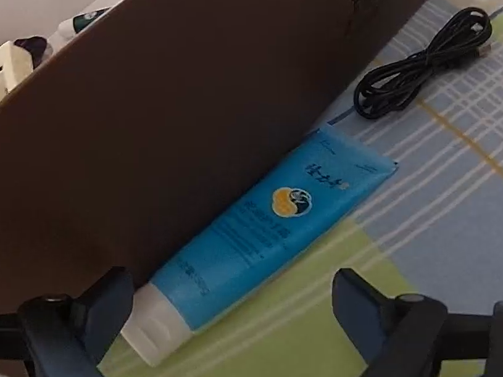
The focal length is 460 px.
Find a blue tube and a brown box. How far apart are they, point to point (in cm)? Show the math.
Blue tube: pixel (265, 228), depth ≈ 19.2 cm
Brown box: pixel (178, 68), depth ≈ 14.5 cm
Gap in the image plane ≈ 6.6 cm
Depth gap = 19.2 - 14.5 = 4.7 cm
Straight-line distance = √(gap in the image plane² + depth gap²) = √(6.6² + 4.7²) = 8.1 cm
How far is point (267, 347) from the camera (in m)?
0.17
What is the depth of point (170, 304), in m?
0.17
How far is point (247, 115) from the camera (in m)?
0.18
